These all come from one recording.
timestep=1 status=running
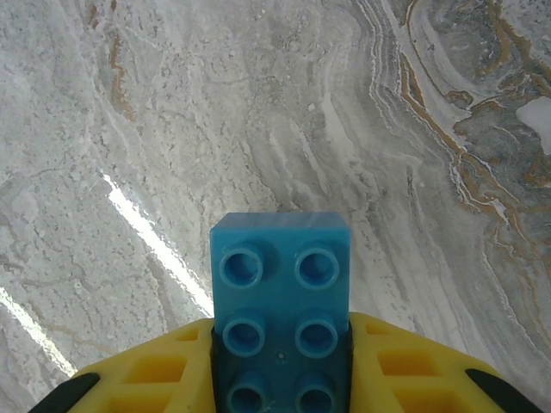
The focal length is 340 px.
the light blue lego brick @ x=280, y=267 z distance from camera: 7.7 cm
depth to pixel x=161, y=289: 14.6 cm
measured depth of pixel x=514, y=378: 14.0 cm
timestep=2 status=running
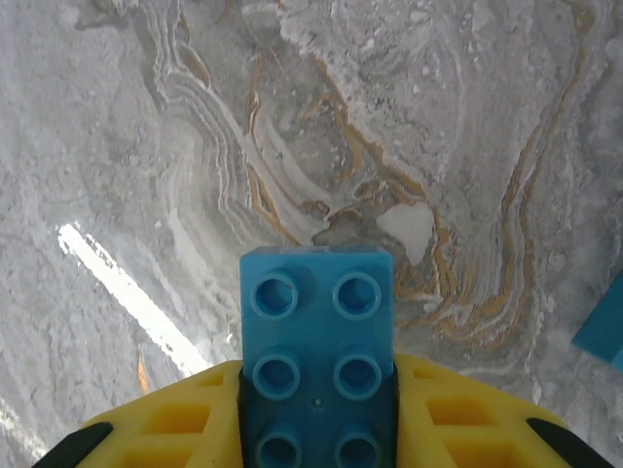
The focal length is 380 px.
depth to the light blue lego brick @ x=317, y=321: 7.7 cm
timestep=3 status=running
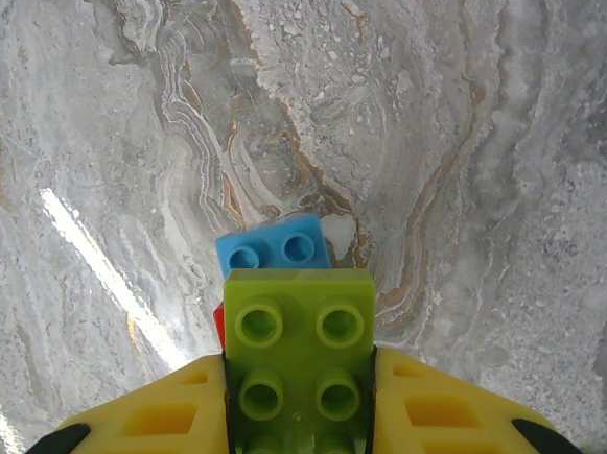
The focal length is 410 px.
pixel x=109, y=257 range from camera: 19.9 cm
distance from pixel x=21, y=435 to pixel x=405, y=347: 20.3 cm
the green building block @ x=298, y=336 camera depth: 8.4 cm
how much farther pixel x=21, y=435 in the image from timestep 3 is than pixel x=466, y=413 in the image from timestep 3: 14.1 cm
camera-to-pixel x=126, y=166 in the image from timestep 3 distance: 19.5 cm
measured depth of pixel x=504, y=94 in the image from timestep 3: 18.8 cm
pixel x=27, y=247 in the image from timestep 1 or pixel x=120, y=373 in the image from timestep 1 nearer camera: pixel x=120, y=373 in the image from timestep 1
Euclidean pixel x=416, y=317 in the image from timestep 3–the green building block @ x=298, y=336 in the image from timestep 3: 13.0 cm
